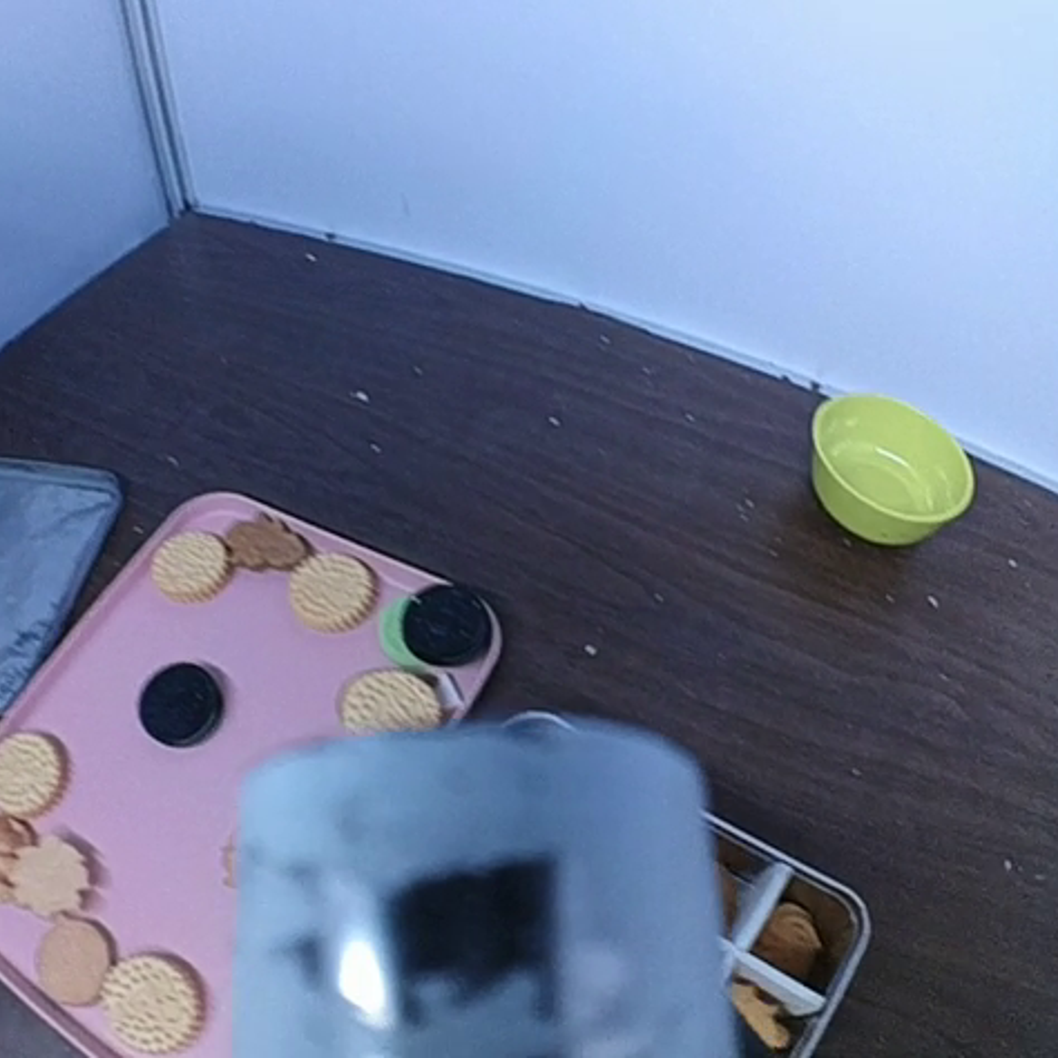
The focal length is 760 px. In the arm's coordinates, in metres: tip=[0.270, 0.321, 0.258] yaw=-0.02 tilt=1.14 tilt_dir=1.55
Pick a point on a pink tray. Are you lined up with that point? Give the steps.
Pink tray: pixel (148, 806)
Spot straight below the gripper: (506, 1024)
Gap right in the image ≈ -0.177 m
Gap up in the image ≈ 0.094 m
Image right, in the arm's axes = (cos(yaw), sin(yaw)) = (cos(-0.02), sin(-0.02)) = (1.000, -0.020)
Image up, in the arm's axes = (-sin(yaw), cos(yaw)) = (0.020, 1.000)
Move = gap right × image right + gap up × image up = -0.177 × (1.000, -0.020) + 0.094 × (0.020, 1.000) = (-0.175, 0.098) m
New position = tip + move = (0.270, 0.321) + (-0.175, 0.098) = (0.095, 0.419) m
Length of the move = √((-0.175)² + 0.098²) = 0.201 m
Lined up (within 0.02 m)? 0.201 ≥ 0.02, so no
